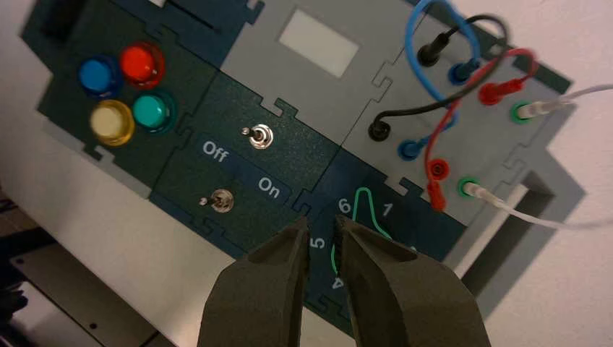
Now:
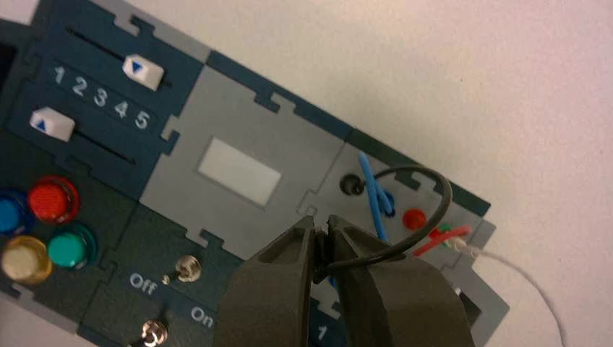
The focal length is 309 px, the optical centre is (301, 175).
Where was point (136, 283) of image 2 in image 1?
[208, 151]
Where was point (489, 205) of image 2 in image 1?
[571, 83]
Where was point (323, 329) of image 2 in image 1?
[389, 205]
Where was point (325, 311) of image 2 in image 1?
[392, 186]
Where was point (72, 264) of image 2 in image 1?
[154, 124]
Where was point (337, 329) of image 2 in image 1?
[402, 206]
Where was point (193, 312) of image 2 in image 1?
[261, 182]
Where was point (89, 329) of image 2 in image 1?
[161, 195]
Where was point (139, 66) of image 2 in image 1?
out of view
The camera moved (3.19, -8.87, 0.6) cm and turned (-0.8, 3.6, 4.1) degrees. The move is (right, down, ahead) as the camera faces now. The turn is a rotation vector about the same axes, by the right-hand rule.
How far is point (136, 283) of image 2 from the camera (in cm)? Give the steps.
Match in image 1: (208, 151)
Lens distortion: small
With the camera's turn undone = (208, 151) rotated by (0.8, -3.6, -4.1) degrees = (185, 154)
Parallax in y = 154 - 283 = -129 px
Pixels from centre = 154 - 175 = -21 px
Depth = (focal length * move down - pixels from centre * move ahead) / parallax = (309 * (-8.87) - (-21) * 0.6) / (-129) = (-2740.83 - (-12.6)) / (-129) = -2728.23 / (-129) = 21.1 cm
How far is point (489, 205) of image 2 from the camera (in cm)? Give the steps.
Match in image 1: (571, 83)
Lens distortion: small
With the camera's turn undone = (571, 83) rotated by (0.8, -3.6, -4.1) degrees = (533, 65)
Parallax in y = 65 - 205 = -140 px
Pixels from centre = 65 - 175 = -110 px
Depth = (focal length * move down - pixels from centre * move ahead) / parallax = (309 * (-8.87) - (-110) * 0.6) / (-140) = (-2740.83 - (-66)) / (-140) = -2674.83 / (-140) = 19.1 cm
